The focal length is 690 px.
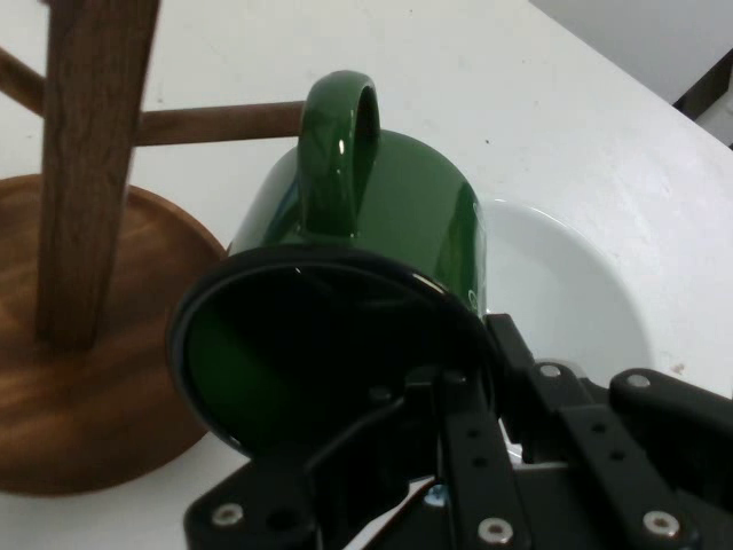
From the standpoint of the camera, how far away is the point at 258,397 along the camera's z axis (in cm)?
21.0

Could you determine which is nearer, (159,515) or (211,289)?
(211,289)

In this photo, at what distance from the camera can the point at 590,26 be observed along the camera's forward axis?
33.89 inches

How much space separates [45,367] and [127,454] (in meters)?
0.048

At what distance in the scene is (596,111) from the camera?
581 millimetres

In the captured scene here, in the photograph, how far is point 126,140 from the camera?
0.671ft

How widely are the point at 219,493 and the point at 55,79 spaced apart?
134mm

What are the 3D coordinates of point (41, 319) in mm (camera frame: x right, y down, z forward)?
(-129, 18, 276)

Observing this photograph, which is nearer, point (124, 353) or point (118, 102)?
point (118, 102)

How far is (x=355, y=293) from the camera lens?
22.0 centimetres

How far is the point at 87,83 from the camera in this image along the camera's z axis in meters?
0.191

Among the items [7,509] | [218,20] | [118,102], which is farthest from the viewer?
[218,20]

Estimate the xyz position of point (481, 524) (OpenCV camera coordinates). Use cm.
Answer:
(1.5, 3.4, 9.4)

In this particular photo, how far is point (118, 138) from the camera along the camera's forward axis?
20.4cm

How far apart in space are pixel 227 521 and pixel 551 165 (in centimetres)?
45.3

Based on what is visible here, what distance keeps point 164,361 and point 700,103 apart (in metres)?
1.066

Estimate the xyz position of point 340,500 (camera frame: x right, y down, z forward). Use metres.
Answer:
(-0.005, 0.043, 0.131)

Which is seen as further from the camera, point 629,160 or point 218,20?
point 629,160

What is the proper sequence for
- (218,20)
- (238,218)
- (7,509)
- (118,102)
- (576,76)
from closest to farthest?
(118,102)
(7,509)
(238,218)
(218,20)
(576,76)

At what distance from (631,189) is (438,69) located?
0.585 feet

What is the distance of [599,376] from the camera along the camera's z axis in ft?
1.176

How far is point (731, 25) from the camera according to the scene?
0.886 m

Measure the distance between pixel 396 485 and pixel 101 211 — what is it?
0.456 ft
